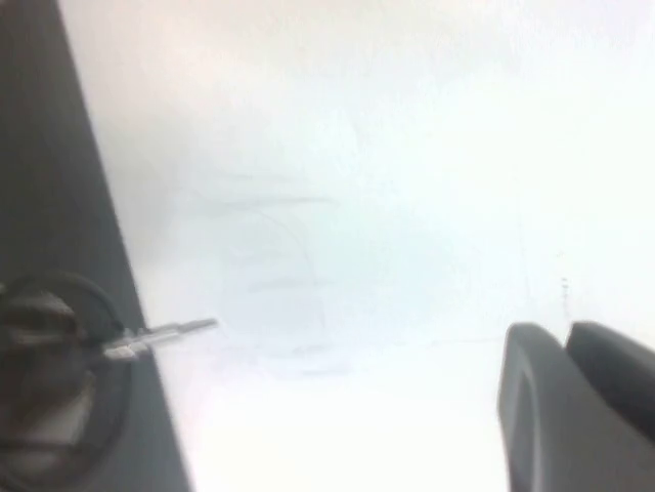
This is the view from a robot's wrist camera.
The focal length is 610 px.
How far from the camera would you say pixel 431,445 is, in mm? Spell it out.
four hundred twenty millimetres
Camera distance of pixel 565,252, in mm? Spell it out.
three hundred eighty-two millimetres
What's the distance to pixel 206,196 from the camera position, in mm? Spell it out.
four hundred fifteen millimetres
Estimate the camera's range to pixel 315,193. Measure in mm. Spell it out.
three hundred ninety-two millimetres
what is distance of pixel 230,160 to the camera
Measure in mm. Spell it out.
four hundred three millimetres
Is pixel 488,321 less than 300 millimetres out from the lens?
no
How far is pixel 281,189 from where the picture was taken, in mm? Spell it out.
three hundred ninety-eight millimetres
